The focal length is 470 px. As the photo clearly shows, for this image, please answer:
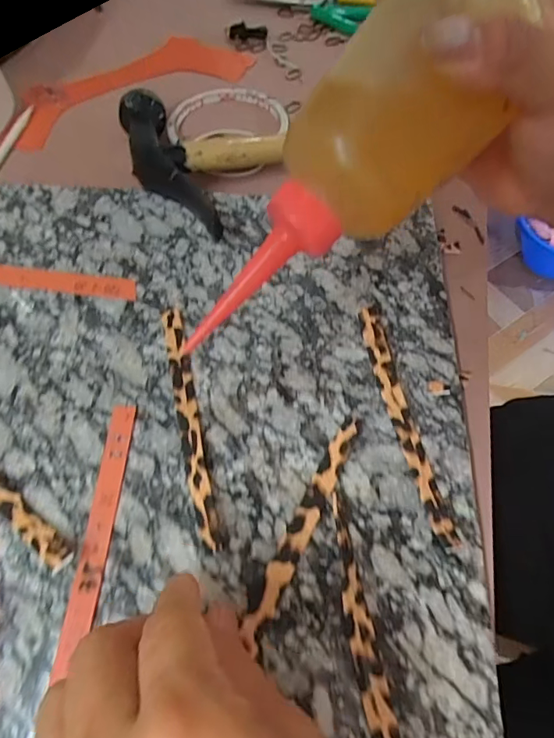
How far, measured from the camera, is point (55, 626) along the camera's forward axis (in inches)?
7.74

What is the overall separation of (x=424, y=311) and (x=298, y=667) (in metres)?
0.19

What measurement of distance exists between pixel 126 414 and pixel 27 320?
88mm

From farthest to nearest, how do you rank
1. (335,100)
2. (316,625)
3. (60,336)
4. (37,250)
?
(37,250) > (60,336) > (316,625) > (335,100)

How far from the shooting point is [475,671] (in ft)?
0.62

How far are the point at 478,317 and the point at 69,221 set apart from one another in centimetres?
26.6

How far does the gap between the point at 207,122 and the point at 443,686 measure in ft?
1.30

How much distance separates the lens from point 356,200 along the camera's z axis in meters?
0.17

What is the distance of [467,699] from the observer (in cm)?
18.5

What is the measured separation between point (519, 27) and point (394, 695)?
24.7 cm

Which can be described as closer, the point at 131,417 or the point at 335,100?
the point at 335,100

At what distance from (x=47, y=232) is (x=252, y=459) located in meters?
0.20

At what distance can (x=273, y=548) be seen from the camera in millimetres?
211

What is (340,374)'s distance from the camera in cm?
25.0

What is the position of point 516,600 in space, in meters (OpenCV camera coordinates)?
(0.164, 0.158, 0.318)

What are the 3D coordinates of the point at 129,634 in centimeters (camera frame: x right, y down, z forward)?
(-4.8, 8.6, 15.1)

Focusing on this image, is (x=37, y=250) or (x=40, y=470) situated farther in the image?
(x=37, y=250)

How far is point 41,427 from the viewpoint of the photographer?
9.35 inches

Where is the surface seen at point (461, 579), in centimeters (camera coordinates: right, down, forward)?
(8.1, 9.2, 20.4)

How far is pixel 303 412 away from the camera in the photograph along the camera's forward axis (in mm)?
241

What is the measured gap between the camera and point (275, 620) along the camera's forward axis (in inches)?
7.79

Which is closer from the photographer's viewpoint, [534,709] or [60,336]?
[60,336]

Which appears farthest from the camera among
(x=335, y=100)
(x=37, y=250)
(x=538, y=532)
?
(x=538, y=532)
